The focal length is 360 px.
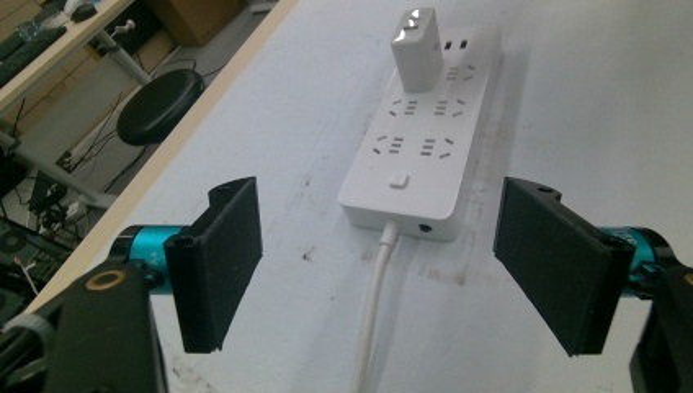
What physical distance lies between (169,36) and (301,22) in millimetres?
2524

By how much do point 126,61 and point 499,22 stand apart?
5.952 ft

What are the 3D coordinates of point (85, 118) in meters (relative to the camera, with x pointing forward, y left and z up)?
(1.627, 1.207, 0.359)

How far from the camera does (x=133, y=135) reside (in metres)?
1.043

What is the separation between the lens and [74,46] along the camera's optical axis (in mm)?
1167

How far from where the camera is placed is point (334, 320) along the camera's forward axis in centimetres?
24.5

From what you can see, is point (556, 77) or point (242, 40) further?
point (242, 40)

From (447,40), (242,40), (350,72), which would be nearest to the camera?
(447,40)

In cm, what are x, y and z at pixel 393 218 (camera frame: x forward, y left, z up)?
(24.9, -3.2, -1.5)

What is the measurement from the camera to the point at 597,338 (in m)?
0.072

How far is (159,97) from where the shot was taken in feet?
3.690

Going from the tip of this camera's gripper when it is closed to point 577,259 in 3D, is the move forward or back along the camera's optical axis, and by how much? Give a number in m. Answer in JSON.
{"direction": "back", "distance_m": 0.040}

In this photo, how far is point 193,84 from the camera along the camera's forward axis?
43.51 inches

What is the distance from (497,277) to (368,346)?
0.092 metres

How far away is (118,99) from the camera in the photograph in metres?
1.725

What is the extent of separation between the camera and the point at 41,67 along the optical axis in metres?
1.103

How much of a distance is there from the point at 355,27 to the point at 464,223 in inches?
13.19

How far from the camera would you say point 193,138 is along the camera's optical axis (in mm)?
448

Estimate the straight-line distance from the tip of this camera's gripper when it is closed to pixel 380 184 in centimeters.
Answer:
14.9

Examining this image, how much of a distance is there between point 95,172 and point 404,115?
213.3cm

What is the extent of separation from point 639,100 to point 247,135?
1.194ft

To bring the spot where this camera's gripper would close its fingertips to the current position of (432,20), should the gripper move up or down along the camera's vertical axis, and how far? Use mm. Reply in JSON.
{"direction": "up", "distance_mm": 148}

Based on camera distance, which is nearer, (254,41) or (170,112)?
(254,41)

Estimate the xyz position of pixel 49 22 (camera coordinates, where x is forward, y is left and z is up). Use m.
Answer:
(1.311, 1.104, 0.648)

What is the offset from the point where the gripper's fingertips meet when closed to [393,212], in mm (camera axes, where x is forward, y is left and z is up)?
(130, -22, -3)

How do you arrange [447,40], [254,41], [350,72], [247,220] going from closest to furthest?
[247,220], [447,40], [350,72], [254,41]

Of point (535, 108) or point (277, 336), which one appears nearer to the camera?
point (277, 336)
